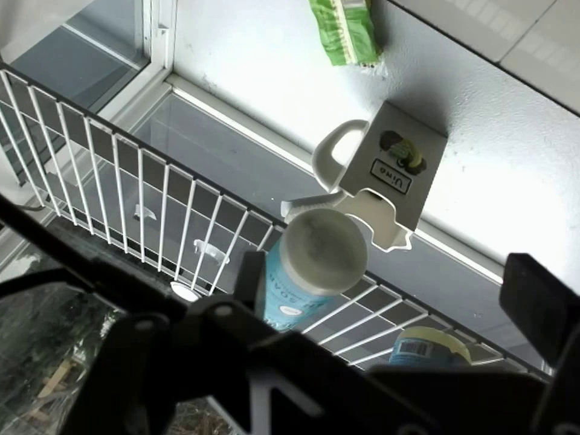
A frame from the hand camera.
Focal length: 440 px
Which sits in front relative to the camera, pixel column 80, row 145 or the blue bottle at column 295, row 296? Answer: the blue bottle at column 295, row 296
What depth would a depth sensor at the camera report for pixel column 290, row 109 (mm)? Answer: 750 millimeters
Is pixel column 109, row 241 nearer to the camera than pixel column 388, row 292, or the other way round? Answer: pixel column 388, row 292
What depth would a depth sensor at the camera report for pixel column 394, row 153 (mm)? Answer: 593 millimeters
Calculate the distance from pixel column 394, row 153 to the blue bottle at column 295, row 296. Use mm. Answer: 342 millimeters
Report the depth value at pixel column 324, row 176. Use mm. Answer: 586 millimeters
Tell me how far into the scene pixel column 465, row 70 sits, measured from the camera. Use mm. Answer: 565 millimeters
